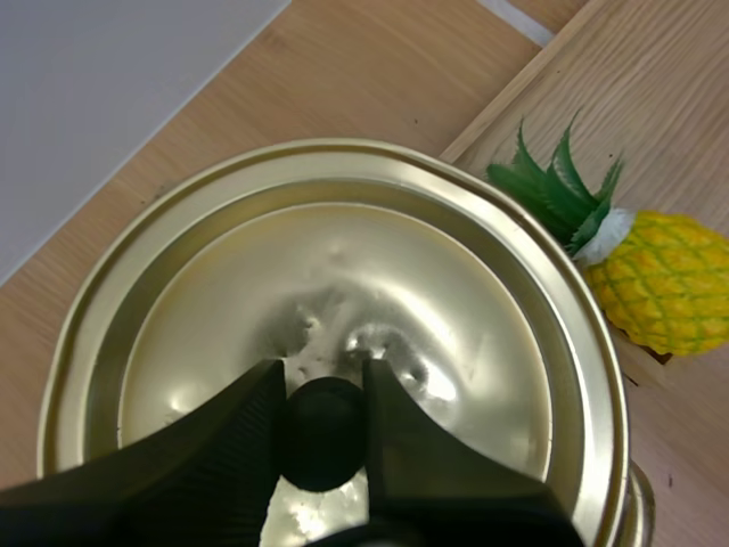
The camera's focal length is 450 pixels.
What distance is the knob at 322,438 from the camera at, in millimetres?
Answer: 115 millimetres
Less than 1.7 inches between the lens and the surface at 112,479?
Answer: no
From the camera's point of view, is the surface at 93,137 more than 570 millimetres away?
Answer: no
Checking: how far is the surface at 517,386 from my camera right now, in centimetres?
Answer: 14.2 centimetres
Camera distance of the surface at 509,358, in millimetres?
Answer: 142 millimetres
